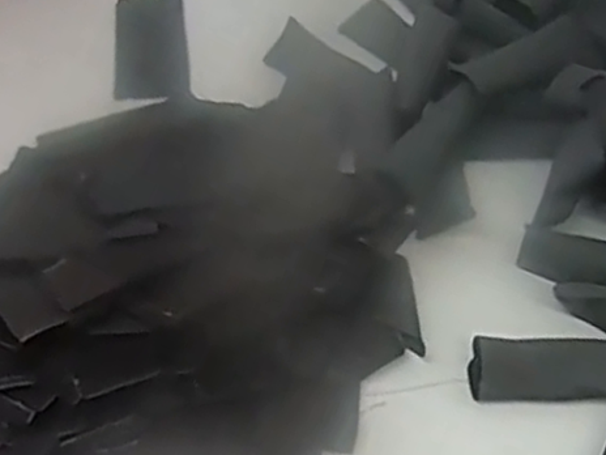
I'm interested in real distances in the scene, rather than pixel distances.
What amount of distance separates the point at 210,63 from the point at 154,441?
0.33 meters

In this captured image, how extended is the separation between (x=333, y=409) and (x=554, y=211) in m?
0.20

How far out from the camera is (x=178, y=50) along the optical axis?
27.84 inches

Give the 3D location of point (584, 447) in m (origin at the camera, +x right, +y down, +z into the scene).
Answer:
(0.158, 0.124, 0.502)

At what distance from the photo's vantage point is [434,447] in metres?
0.50

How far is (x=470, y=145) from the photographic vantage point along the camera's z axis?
61.8 cm

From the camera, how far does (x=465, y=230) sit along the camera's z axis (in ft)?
1.93

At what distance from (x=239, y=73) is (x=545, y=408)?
13.27 inches

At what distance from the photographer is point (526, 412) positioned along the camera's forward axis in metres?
0.52

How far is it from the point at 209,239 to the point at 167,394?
0.09 meters

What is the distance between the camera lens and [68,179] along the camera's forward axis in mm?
575

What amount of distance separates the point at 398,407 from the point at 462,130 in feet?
0.69

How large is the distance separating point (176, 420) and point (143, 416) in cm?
1.8

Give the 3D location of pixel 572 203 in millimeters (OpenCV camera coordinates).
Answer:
(175, -16, 573)

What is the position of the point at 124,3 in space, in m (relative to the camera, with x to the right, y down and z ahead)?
(-0.148, -0.187, 0.734)

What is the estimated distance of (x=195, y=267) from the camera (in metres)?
0.51

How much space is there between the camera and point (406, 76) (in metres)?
0.63

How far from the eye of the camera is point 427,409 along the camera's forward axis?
0.52 m
